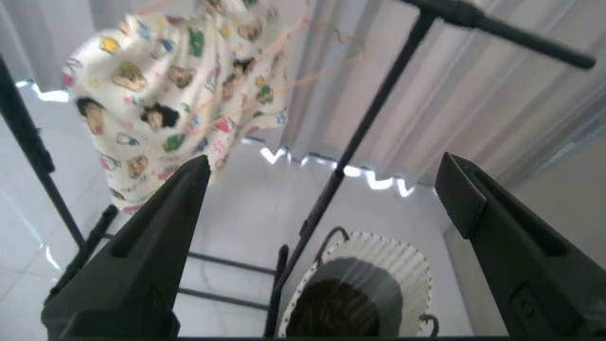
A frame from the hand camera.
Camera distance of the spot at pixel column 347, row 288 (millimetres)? Somewhere near 1157 millimetres.
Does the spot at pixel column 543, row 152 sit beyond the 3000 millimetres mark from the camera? No.
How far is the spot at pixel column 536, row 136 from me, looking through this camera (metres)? 1.393 metres, roughly.
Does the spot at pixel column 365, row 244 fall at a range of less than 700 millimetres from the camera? No.
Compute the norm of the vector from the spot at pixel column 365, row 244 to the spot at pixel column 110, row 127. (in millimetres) Looks like 798 millimetres.
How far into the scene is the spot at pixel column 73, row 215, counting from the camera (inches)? Looks like 46.8 inches.
